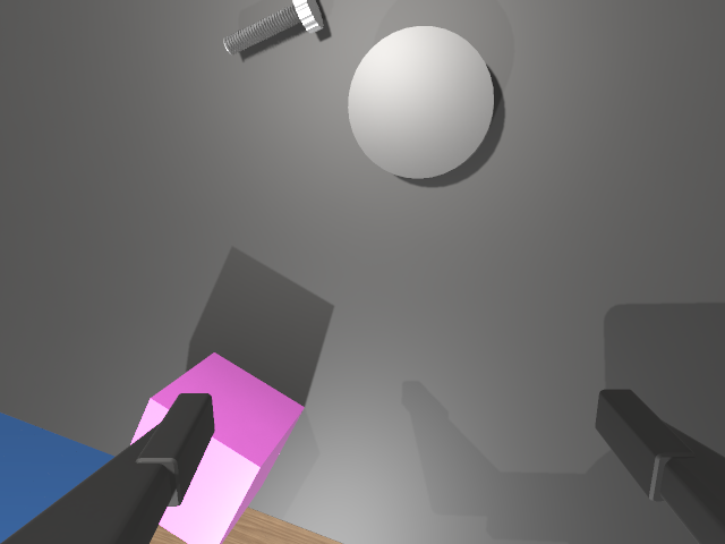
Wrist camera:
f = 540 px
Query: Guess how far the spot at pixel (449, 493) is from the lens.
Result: around 26.9 centimeters
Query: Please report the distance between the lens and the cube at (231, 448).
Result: around 22.7 centimeters
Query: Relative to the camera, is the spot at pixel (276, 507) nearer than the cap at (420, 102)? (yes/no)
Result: no
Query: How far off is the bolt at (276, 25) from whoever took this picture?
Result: around 22.8 centimeters
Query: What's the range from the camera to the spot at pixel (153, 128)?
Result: around 26.4 centimeters
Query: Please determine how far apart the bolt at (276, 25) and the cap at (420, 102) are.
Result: around 7.1 centimeters
